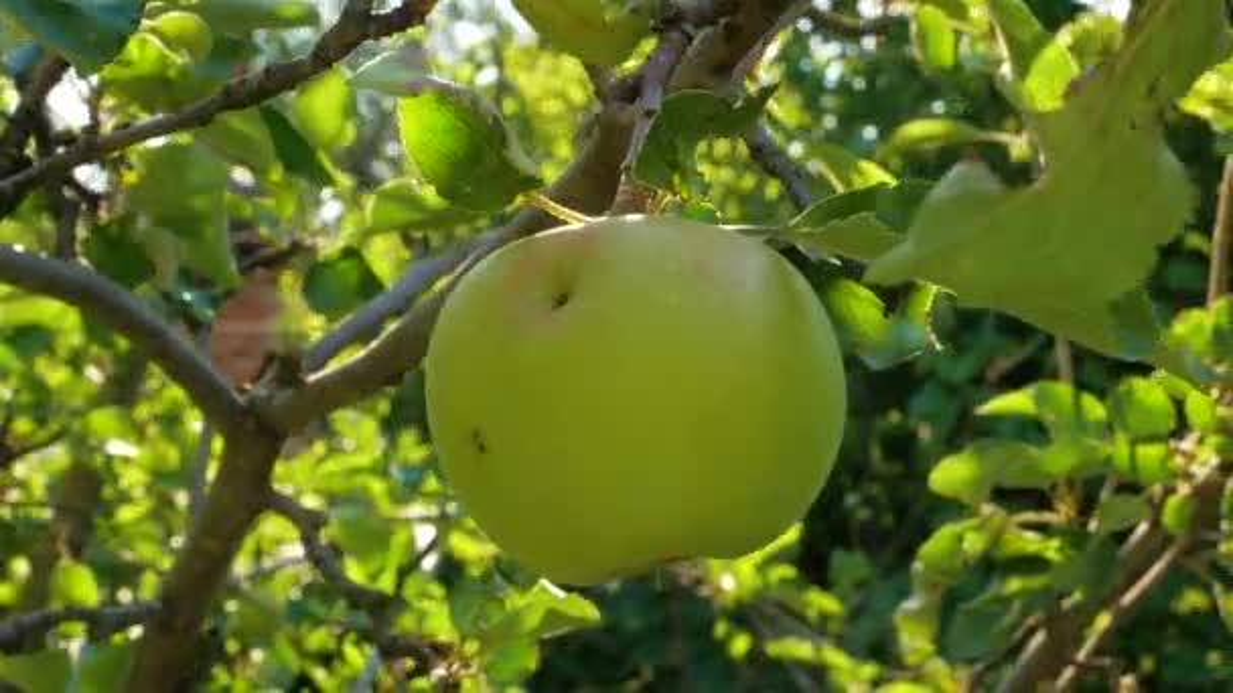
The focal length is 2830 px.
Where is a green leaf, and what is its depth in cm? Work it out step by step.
Position in the image: (856, 221)
Endpoints: (771, 234), (923, 197)
Size in the image = sqrt((923 - 771)**2 + (234 - 197)**2) = 156 px
Physical size ~ 2.9 cm
Depth = focal length * physical size / size in the image = 2830 * 2.9 / 156 = 52.6 cm
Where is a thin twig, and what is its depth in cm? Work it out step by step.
Position in the image: (649, 112)
Endpoints: (619, 213), (674, 27)
Size in the image = sqrt((674 - 619)**2 + (213 - 27)**2) = 194 px
Physical size ~ 3.8 cm
Depth = focal length * physical size / size in the image = 2830 * 3.8 / 194 = 55.4 cm
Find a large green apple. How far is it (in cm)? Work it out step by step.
Position in the image: (633, 396)
Endpoints: (430, 408), (840, 383)
Size in the image = sqrt((840 - 430)**2 + (408 - 383)**2) = 411 px
Physical size ~ 7.2 cm
Depth = focal length * physical size / size in the image = 2830 * 7.2 / 411 = 49.6 cm
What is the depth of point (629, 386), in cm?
48.6
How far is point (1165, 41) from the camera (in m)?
0.439
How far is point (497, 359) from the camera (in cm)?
49.7
